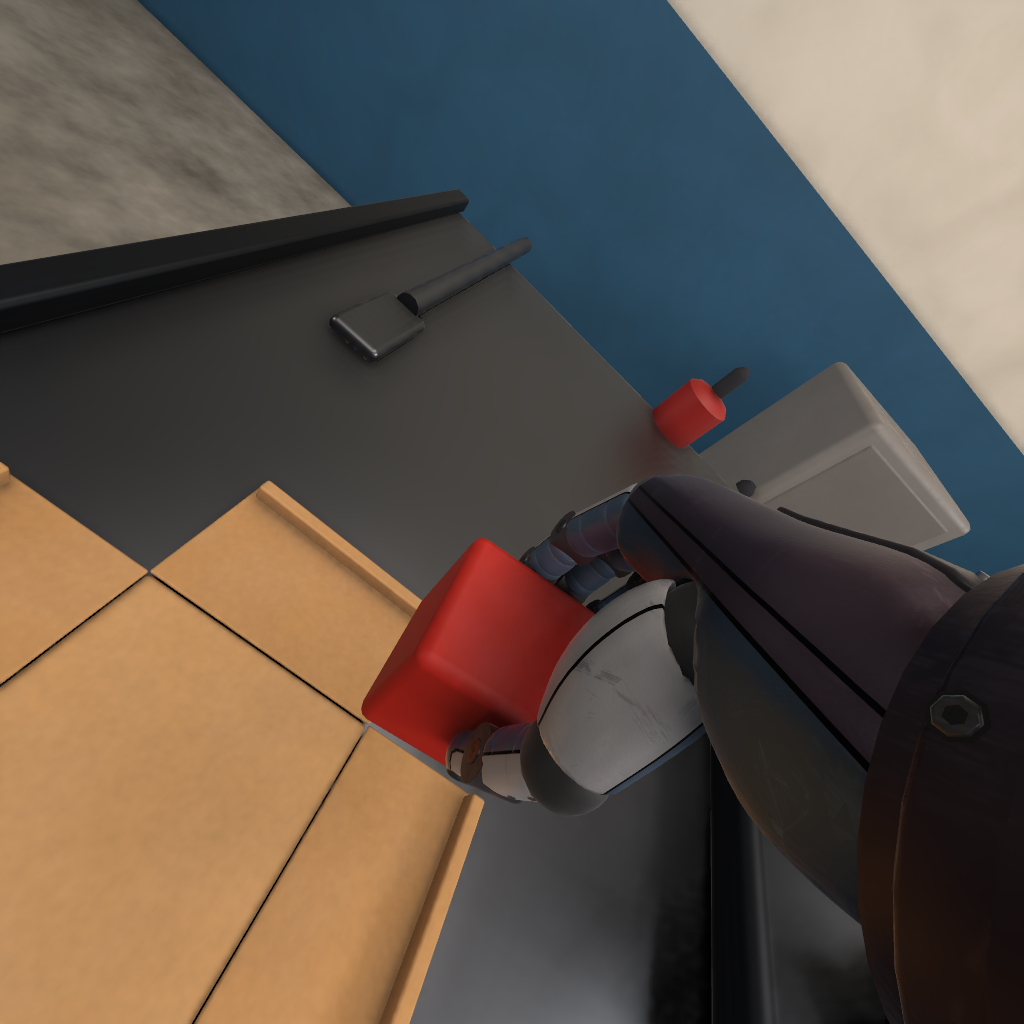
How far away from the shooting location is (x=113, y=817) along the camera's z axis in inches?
8.53

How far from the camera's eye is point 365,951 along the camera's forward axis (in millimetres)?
244

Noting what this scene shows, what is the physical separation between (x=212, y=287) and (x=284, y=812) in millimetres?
422

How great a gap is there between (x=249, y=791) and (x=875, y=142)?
2.459m

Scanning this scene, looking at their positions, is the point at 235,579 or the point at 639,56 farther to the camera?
the point at 639,56

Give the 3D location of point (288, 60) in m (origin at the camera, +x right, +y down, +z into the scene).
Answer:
(-0.964, -1.948, 2.030)

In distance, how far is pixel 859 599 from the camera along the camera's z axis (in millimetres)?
53

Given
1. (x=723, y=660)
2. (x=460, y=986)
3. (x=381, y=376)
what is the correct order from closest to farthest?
1. (x=723, y=660)
2. (x=460, y=986)
3. (x=381, y=376)

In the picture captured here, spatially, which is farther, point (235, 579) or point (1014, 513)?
point (1014, 513)

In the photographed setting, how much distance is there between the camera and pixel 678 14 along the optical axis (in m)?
1.618

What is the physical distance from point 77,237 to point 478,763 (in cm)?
190.6

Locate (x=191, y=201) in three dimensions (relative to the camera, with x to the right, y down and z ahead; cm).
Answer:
(-113.2, -109.7, 166.2)

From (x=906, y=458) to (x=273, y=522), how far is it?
1.677m

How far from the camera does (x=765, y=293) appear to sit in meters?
1.984

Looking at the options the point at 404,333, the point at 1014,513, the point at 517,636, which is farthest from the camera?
the point at 1014,513

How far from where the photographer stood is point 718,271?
1.991 m

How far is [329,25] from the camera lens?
1.914 meters

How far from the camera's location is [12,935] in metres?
0.185

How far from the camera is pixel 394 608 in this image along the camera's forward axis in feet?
1.168

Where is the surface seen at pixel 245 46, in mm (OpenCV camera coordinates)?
(-1161, -2028, 2049)

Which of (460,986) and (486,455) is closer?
(460,986)

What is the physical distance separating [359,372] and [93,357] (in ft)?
0.678

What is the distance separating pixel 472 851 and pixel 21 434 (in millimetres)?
379
